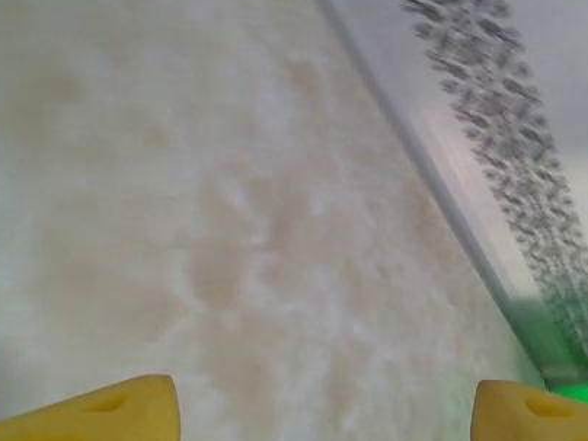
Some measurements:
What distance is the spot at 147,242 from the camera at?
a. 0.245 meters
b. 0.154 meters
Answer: a.
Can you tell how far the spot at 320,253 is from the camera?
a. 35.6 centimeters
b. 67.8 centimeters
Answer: a.
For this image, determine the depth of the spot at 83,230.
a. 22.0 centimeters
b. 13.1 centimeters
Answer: a.
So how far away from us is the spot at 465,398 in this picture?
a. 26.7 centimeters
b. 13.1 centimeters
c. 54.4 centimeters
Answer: c.
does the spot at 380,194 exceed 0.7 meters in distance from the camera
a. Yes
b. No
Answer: b.
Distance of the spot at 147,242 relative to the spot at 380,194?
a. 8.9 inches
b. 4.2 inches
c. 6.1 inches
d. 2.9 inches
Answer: a.
